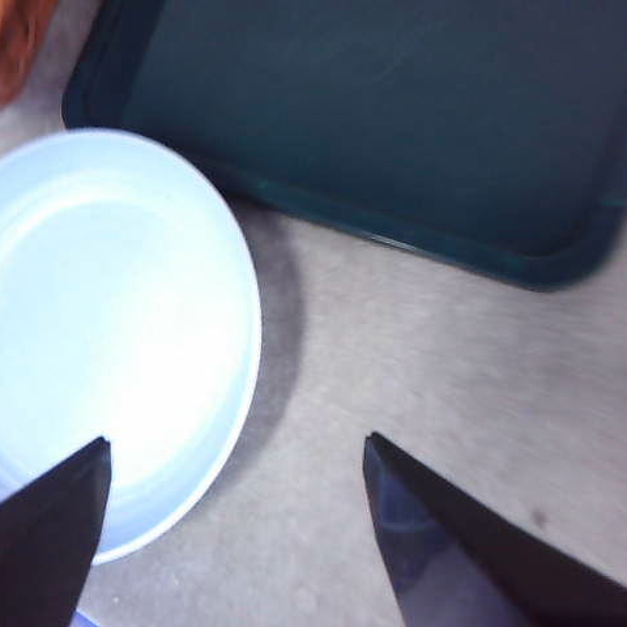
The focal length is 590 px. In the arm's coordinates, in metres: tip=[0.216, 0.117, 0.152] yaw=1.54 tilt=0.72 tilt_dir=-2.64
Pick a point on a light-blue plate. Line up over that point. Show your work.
Light-blue plate: at (79, 306)
Spot straight below the gripper: (364, 453)
Offset right in the picture ≈ -0.139 m
Offset up in the picture ≈ 0.070 m
Picture right, in the arm's axes = (cos(yaw), sin(yaw)) = (cos(1.54), sin(1.54)) = (0.031, 1.000)
Picture up, in the arm's axes = (-sin(yaw), cos(yaw)) = (-1.000, 0.031)
Move = offset right × picture right + offset up × picture up = -0.139 × (0.031, 1.000) + 0.070 × (-1.000, 0.031) = (-0.074, -0.137) m
Target = tip + move = (0.216, 0.117) + (-0.074, -0.137) = (0.142, -0.020) m
Length of the move = √((-0.074)² + (-0.137)²) = 0.156 m
Lined up already (within 0.02 m)? 0.156 ≥ 0.02, so no
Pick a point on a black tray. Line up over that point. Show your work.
Black tray: at (465, 133)
Spot straight below the gripper: (364, 453)
Offset right in the picture ≈ 0.047 m
Offset up in the picture ≈ 0.128 m
Picture right, in the arm's axes = (cos(yaw), sin(yaw)) = (cos(1.54), sin(1.54)) = (0.031, 1.000)
Picture up, in the arm's axes = (-sin(yaw), cos(yaw)) = (-1.000, 0.031)
Move = offset right × picture right + offset up × picture up = 0.047 × (0.031, 1.000) + 0.128 × (-1.000, 0.031) = (-0.127, 0.051) m
Target = tip + move = (0.216, 0.117) + (-0.127, 0.051) = (0.089, 0.168) m
Length of the move = √((-0.127)² + 0.051²) = 0.137 m
Lined up already (within 0.02 m)? 0.137 ≥ 0.02, so no
